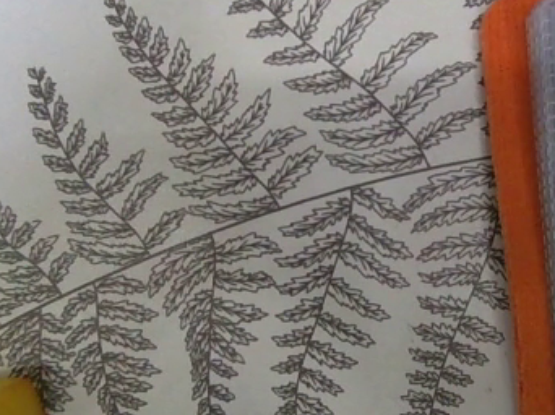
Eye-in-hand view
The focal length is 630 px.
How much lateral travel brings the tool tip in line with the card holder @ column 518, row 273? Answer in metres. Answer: 0.026 metres to the right
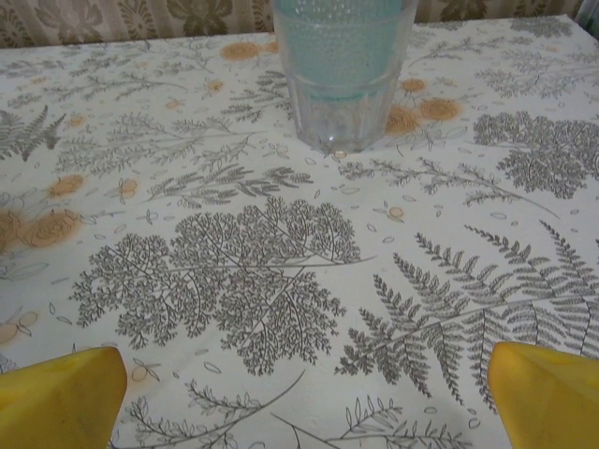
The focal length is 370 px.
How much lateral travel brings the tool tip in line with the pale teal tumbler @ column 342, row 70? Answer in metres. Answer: 0.022 metres to the right
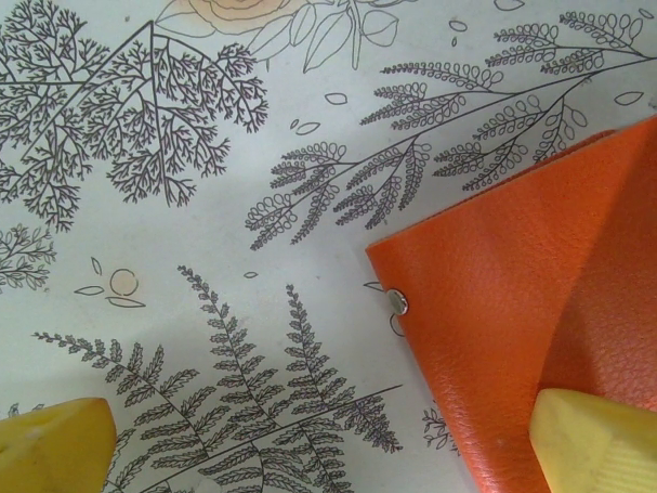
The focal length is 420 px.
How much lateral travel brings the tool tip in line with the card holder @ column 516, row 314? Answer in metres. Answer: 0.042 metres to the right
